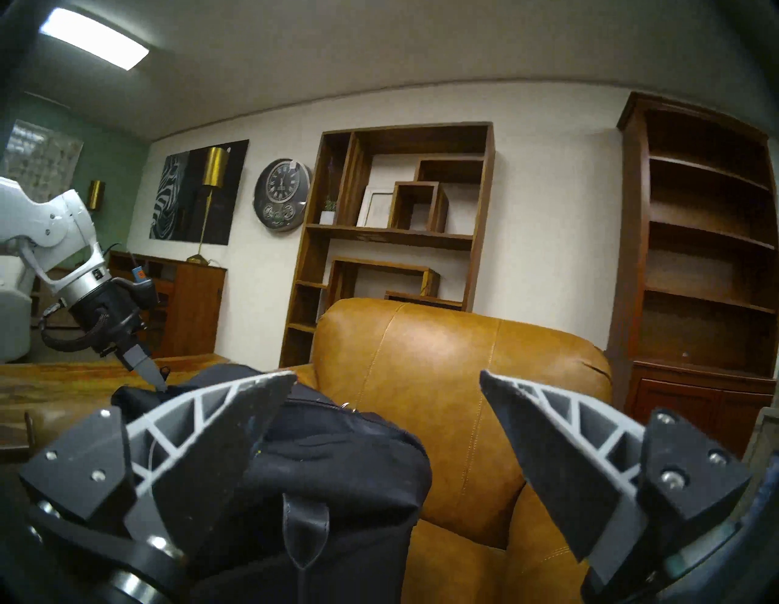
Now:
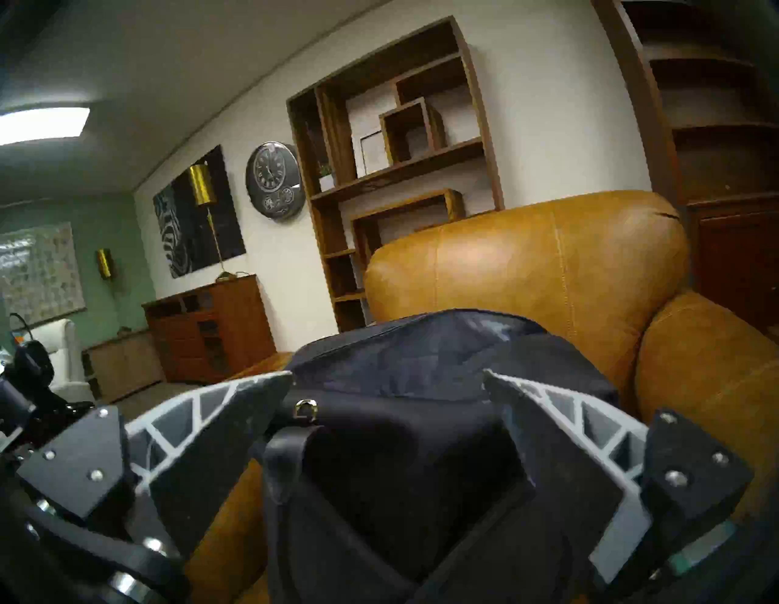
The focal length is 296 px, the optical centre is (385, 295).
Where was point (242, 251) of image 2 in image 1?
[224, 243]
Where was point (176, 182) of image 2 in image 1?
[194, 153]
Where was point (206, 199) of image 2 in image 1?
[213, 182]
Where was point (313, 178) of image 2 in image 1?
[317, 208]
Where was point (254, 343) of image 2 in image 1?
[196, 335]
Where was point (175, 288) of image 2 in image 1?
[147, 248]
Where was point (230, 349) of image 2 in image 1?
[171, 330]
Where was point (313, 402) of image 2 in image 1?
hidden
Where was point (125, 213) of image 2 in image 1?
[135, 158]
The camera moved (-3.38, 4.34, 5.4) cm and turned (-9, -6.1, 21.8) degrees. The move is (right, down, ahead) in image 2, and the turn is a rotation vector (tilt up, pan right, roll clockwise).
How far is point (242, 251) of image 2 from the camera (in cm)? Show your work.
Match in image 1: (224, 243)
Lens distortion: small
With the camera's turn undone = (224, 243) rotated by (9, 6.1, -21.8) degrees = (243, 256)
Disparity in y = 256 - 251 = 5 px, too small to triangulate
Depth ≈ 263.9 cm
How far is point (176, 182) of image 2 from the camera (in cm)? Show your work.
Match in image 1: (194, 153)
Lens distortion: too large to triangulate
Depth ≈ 293.6 cm
